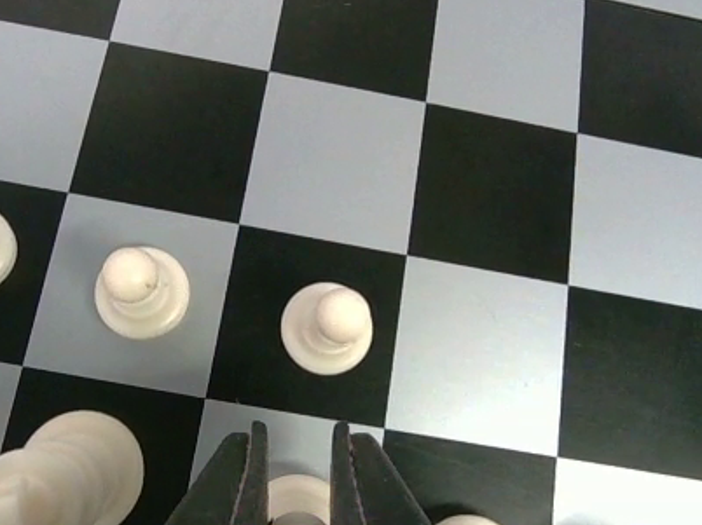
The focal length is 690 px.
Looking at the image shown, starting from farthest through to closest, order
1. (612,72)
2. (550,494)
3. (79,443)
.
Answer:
1. (612,72)
2. (550,494)
3. (79,443)

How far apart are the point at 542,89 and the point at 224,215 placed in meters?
0.069

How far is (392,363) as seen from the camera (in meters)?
0.124

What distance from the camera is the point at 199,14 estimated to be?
0.432 feet

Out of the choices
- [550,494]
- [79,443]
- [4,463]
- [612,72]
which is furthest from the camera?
[612,72]

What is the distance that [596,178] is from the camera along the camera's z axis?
13.9 cm

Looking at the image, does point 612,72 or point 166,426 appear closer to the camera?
point 166,426

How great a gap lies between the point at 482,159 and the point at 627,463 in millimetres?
61

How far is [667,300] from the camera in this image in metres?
0.136

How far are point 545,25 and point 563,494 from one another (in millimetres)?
93

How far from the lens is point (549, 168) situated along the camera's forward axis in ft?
0.450

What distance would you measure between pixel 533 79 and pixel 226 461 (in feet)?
0.329

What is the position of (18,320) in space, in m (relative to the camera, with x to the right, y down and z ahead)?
(-0.057, 0.010, 0.114)

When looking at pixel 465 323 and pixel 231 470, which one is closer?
pixel 231 470

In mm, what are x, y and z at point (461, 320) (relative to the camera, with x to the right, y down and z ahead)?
(20, 10, 127)

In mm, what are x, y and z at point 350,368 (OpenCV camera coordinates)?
(0, 19, 122)

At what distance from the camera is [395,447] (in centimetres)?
12.1

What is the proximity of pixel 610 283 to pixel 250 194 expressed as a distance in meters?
0.070

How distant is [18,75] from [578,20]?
114 mm

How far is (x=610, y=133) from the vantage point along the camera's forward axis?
0.141m

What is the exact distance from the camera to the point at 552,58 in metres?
0.143

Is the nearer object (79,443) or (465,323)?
(79,443)

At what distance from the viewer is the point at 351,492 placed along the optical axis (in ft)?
0.240
